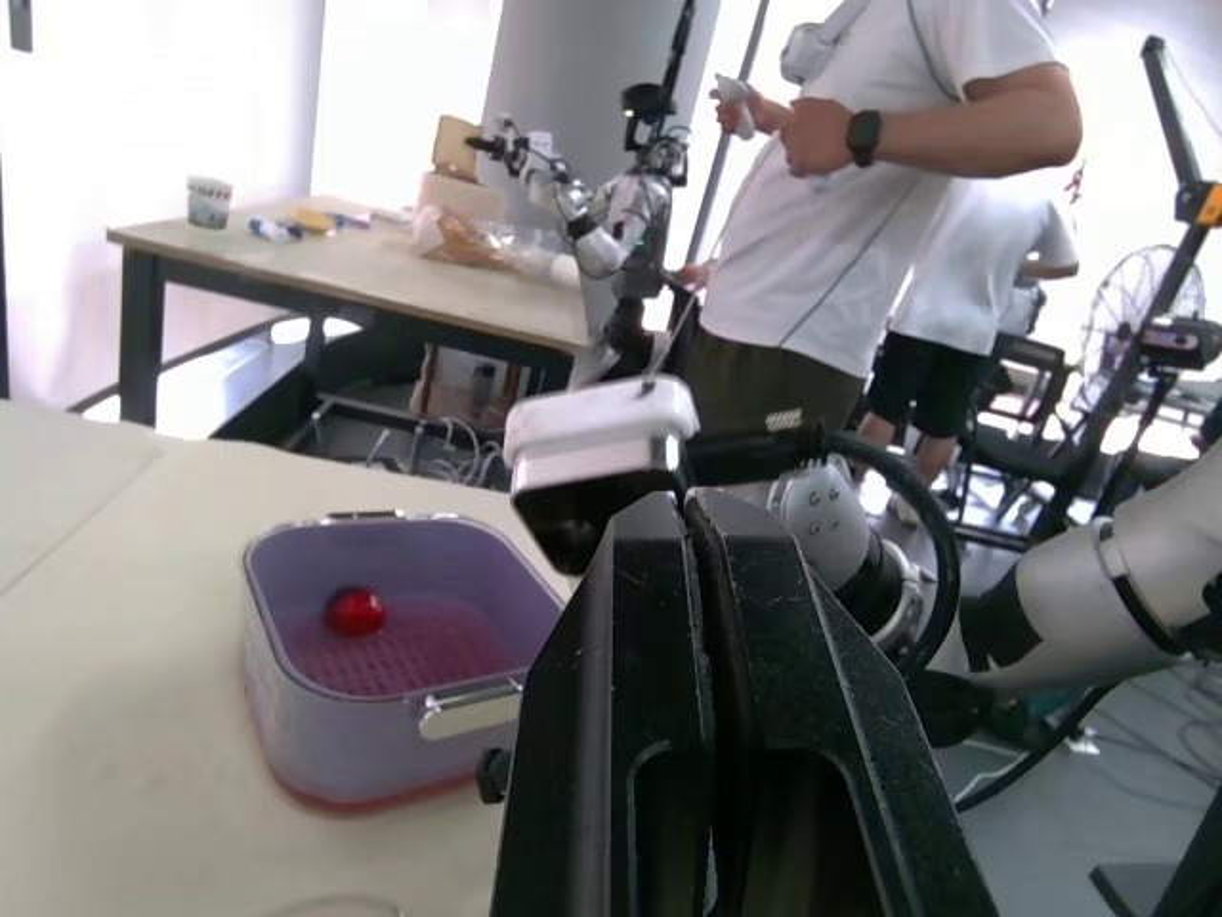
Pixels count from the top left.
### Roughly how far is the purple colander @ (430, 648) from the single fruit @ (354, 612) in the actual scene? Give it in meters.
Roughly 0.046 m

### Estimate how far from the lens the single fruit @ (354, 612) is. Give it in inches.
Roughly 16.2 in

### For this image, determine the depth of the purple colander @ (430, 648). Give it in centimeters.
Roughly 41.5 cm

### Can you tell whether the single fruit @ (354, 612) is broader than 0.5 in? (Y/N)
Y

